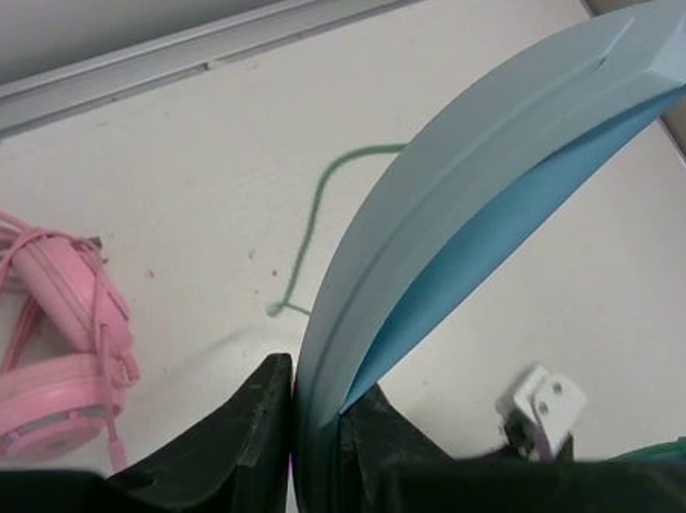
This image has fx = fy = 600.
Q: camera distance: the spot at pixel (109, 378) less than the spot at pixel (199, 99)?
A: yes
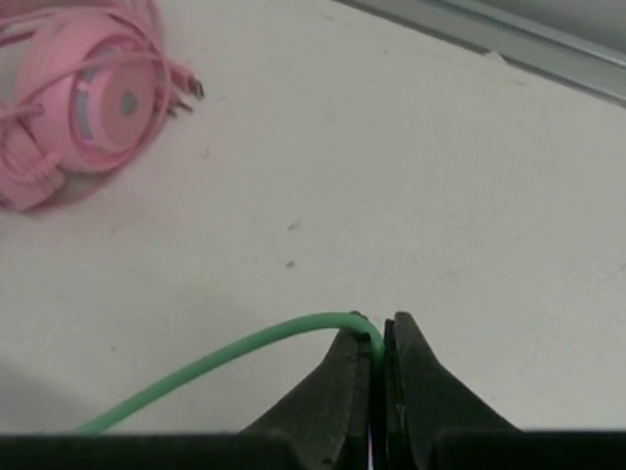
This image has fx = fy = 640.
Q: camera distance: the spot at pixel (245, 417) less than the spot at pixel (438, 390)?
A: no
